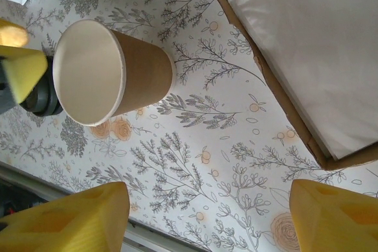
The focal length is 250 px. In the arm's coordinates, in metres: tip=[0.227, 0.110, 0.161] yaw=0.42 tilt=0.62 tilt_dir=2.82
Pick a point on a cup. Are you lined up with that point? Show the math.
Cup: at (120, 73)
Going straight down, the gripper lands at: (285, 129)
Error right in the image ≈ -0.102 m
Error up in the image ≈ 0.050 m
Image right, in the arm's axes = (cos(yaw), sin(yaw)) = (cos(0.42), sin(0.42)) = (0.913, 0.408)
Image up, in the arm's axes = (-sin(yaw), cos(yaw)) = (-0.408, 0.913)
Move = error right × image right + error up × image up = -0.102 × (0.913, 0.408) + 0.050 × (-0.408, 0.913) = (-0.114, 0.004) m
Target = tip + move = (0.227, 0.110) + (-0.114, 0.004) = (0.113, 0.114) m
Distance to move = √((-0.114)² + 0.004²) = 0.114 m
Lined up (within 0.02 m)? 0.114 ≥ 0.02, so no
